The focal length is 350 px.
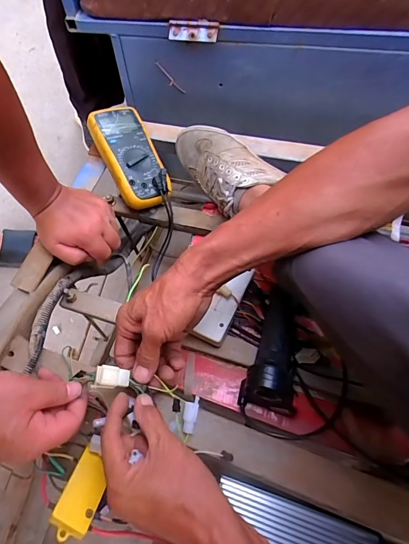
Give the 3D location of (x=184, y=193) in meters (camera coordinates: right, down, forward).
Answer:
(-0.049, -0.175, 0.760)

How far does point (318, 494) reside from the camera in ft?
1.19

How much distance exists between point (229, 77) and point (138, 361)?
45.0 centimetres

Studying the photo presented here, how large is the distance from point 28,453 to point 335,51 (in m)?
0.59

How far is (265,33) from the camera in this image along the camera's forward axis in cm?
47.2

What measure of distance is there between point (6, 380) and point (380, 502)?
14.18 inches

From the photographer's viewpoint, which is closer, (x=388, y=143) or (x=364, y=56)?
(x=388, y=143)

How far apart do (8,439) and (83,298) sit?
8.89 inches

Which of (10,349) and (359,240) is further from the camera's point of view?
(10,349)

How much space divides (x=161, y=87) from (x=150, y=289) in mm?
404

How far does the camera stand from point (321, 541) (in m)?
0.36

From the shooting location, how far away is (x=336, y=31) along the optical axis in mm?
454

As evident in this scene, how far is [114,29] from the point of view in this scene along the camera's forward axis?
0.51 metres

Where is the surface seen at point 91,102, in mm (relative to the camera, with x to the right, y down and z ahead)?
(-348, -519, 994)

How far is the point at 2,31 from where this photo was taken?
1321 mm

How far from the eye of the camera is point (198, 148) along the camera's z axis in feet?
1.72

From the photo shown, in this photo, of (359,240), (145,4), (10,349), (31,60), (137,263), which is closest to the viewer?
(359,240)

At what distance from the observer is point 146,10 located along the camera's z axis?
47.5 centimetres

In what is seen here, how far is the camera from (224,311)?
45.1 centimetres

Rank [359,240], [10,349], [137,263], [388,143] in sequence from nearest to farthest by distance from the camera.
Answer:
[388,143], [359,240], [10,349], [137,263]

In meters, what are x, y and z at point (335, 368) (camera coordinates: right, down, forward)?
(0.146, 0.109, 0.437)

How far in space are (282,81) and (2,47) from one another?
1390mm
